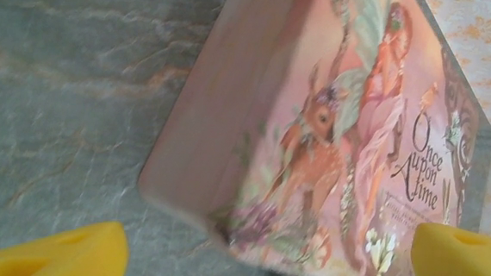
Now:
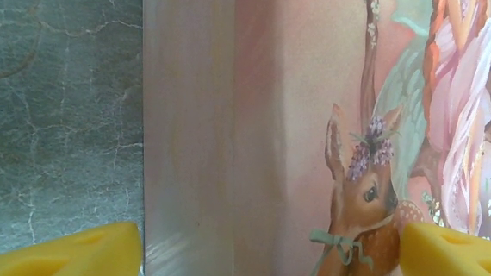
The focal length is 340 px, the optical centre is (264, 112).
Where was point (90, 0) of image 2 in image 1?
[114, 127]
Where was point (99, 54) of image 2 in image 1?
[112, 163]
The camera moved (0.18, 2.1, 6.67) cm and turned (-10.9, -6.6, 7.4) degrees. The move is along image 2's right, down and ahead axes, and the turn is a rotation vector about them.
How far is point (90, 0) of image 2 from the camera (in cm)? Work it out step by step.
Same point in image 1: (114, 127)
Lens distortion: small
Corrected for the turn = (114, 127) rotated by (10.9, 6.6, -7.4) degrees = (157, 79)
Disparity in y = 79 - 0 = 79 px
Pixels from centre = 79 - 112 = -33 px
Depth = (focal length * move down - pixels from centre * move ahead) / disparity = (340 * 2.1 - (-33) * 6.67) / 79 = (714 - (-220.11)) / 79 = 934.11 / 79 = 11.8 cm
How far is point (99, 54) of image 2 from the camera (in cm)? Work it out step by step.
Same point in image 1: (112, 163)
Lens distortion: small
Corrected for the turn = (112, 163) rotated by (10.9, 6.6, -7.4) degrees = (162, 113)
Disparity in x = 162 - 99 = 63 px
Pixels from centre = 162 - 264 = -102 px
Depth = (focal length * move right - pixels from centre * move ahead) / disparity = (340 * 0.18 - (-102) * 6.67) / 63 = (61.2 - (-680.34)) / 63 = 741.54 / 63 = 11.8 cm
